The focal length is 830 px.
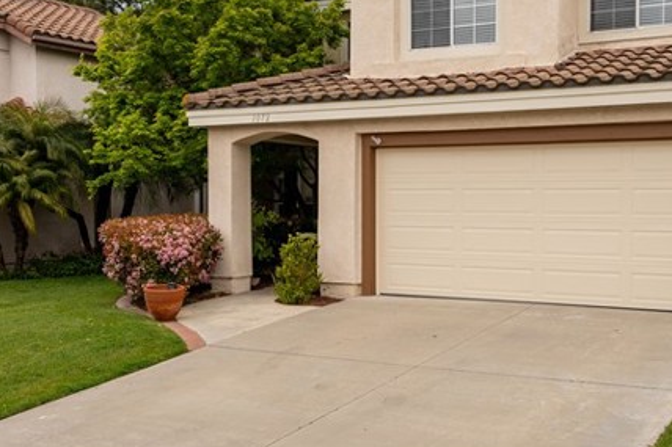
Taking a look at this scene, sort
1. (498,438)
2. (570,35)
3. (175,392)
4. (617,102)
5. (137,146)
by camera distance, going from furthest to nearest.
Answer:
(137,146) → (570,35) → (617,102) → (175,392) → (498,438)

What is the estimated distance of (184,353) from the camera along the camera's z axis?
10.00 m

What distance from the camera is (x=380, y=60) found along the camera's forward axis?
13986mm

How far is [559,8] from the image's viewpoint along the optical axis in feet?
40.5

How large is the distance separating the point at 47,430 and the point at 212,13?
36.1 feet

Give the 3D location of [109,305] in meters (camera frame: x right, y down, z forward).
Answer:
(-3.55, 1.31, 13.97)

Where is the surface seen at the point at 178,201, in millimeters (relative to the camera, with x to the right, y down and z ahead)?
(-3700, -530, 20819)

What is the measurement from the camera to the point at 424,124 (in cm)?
1242

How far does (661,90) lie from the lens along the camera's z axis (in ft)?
33.4

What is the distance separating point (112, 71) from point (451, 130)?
27.9 feet

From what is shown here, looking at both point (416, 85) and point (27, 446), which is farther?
point (416, 85)

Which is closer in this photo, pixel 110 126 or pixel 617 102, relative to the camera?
pixel 617 102

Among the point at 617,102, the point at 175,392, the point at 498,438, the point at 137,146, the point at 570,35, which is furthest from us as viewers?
the point at 137,146

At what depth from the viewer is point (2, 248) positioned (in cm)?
2023

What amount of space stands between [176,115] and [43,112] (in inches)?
161

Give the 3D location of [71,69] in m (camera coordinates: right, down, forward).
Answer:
(-6.33, -3.76, 21.43)

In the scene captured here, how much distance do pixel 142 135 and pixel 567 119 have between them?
8729mm

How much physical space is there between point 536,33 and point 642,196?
325 cm

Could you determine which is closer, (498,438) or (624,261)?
(498,438)

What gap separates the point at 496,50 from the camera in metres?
12.9

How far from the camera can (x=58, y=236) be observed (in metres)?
21.3

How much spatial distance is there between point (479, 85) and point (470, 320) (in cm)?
332

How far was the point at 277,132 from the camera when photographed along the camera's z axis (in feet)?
45.1
